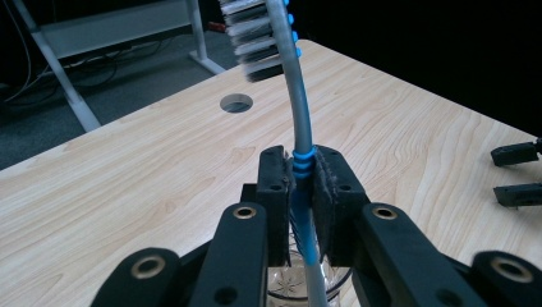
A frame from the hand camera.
the spot at pixel 26,275 or the spot at pixel 279,18 nearer camera: spot at pixel 279,18
the spot at pixel 371,73 or the spot at pixel 451,250 nearer camera: spot at pixel 451,250
the spot at pixel 453,192 or the spot at pixel 83,54 nearer camera: spot at pixel 453,192
viewer distance to the spot at pixel 216,205 (millimetres): 296
distance from the spot at pixel 26,275 to the spot at pixel 451,250 (millimetres): 390
